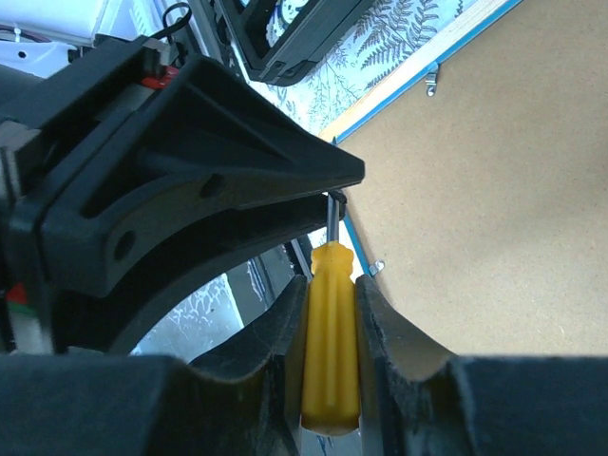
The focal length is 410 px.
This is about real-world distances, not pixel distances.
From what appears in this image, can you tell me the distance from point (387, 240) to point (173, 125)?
238mm

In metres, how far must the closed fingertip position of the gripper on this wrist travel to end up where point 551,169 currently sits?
0.181

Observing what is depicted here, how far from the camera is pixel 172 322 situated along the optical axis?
25.64 inches

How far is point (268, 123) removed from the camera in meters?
0.165

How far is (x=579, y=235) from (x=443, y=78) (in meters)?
0.141

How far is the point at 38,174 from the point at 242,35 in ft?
1.101

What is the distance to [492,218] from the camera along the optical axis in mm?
273

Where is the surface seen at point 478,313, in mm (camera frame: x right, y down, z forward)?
(126, 62, 288)

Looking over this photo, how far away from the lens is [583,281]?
0.776 ft

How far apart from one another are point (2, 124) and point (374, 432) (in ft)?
0.315

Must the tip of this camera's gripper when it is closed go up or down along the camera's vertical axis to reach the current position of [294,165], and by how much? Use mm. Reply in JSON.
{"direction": "up", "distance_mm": 43}

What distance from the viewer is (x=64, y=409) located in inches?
1.30

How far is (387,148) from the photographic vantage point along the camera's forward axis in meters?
0.330

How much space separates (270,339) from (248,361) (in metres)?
0.015

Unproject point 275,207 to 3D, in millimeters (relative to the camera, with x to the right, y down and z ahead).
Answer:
(-12, -9, 177)

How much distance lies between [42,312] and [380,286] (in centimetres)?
28.0

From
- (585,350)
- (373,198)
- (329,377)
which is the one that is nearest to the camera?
(329,377)

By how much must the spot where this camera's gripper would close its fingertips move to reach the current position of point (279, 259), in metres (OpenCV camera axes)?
(-0.036, 0.015, 0.307)

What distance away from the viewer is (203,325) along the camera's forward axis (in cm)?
58.5

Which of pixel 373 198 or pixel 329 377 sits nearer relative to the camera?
pixel 329 377

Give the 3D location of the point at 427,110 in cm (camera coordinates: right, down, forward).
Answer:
(9.2, -8.7, 30.1)

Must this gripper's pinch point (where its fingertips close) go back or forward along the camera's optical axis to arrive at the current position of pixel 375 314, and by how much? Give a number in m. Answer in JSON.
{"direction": "back", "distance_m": 0.049}

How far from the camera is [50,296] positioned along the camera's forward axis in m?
0.101

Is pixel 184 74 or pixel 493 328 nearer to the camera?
pixel 184 74

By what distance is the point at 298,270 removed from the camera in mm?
436

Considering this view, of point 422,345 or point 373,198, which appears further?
point 373,198

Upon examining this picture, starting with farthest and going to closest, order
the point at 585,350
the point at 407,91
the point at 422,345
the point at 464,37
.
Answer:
1. the point at 407,91
2. the point at 464,37
3. the point at 585,350
4. the point at 422,345
